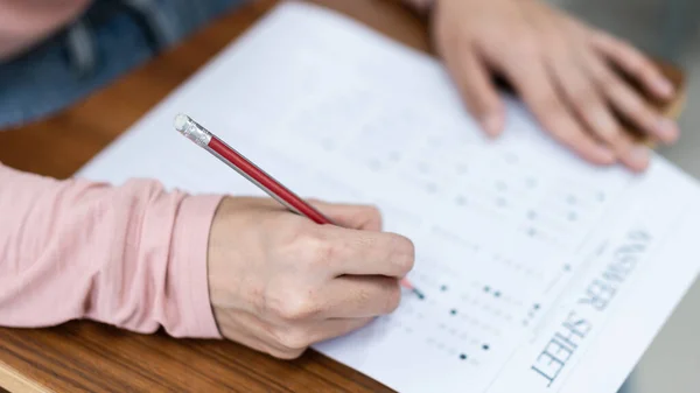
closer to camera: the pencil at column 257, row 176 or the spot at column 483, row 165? pencil at column 257, row 176
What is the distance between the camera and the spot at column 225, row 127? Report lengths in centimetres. 71.9
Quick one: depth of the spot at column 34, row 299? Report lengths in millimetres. 601
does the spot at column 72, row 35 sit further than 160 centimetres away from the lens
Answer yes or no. no
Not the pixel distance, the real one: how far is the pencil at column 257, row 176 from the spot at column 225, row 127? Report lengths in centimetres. 16.4
